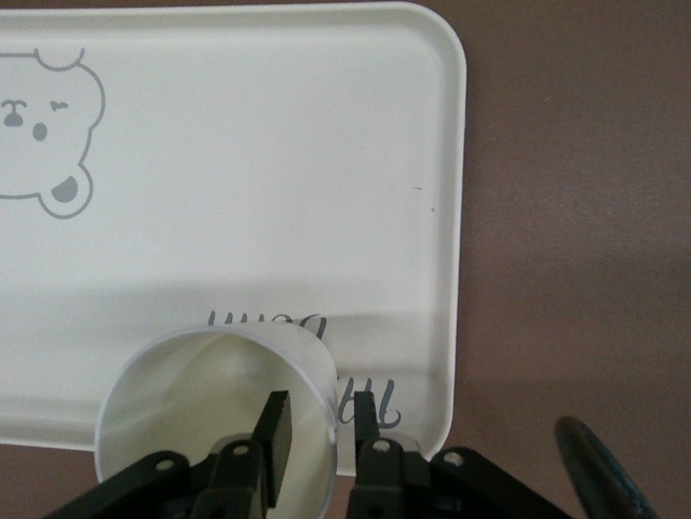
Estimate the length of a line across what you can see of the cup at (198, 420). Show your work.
Actual span ≈ 7.4 cm
Opposite edges: (97, 420), (335, 420)
Span in the image = 335 - 97 = 238 px
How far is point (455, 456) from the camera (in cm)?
10.9
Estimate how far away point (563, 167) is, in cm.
19.6
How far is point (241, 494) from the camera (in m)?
0.091
